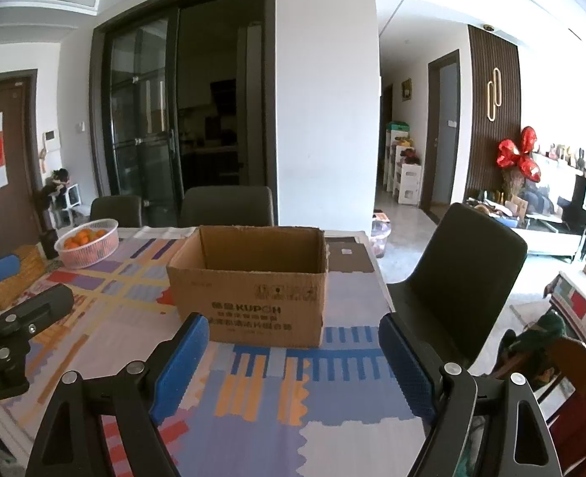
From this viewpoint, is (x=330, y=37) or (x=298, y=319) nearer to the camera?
(x=298, y=319)

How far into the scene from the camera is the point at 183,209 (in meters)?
0.952

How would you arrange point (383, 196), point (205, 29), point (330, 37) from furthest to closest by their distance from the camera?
1. point (383, 196)
2. point (205, 29)
3. point (330, 37)

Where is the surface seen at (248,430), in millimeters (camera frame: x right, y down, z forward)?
(-57, 242, 255)

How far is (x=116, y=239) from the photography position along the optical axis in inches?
28.18

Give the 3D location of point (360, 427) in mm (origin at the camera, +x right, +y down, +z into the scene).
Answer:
(86, 240, 255)

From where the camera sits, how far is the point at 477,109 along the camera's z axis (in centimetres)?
171.4

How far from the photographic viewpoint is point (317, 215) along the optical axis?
5.234ft

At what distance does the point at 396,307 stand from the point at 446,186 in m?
2.880

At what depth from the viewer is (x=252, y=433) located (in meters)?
0.251

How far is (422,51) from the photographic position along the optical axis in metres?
2.530

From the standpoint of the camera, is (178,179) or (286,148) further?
(178,179)

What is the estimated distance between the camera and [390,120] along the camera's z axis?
4189 millimetres

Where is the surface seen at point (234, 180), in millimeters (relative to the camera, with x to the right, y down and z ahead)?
(-667, -666, 2829)

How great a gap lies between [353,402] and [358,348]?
4.09 inches

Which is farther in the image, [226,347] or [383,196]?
[383,196]

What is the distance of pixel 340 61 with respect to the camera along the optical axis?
1.181 meters

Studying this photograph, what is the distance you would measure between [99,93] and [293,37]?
159.1 cm

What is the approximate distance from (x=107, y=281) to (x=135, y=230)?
1.179ft

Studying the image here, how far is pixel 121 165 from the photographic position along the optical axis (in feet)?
5.606

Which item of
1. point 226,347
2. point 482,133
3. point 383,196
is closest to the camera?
point 226,347

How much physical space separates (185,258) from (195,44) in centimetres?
185.6
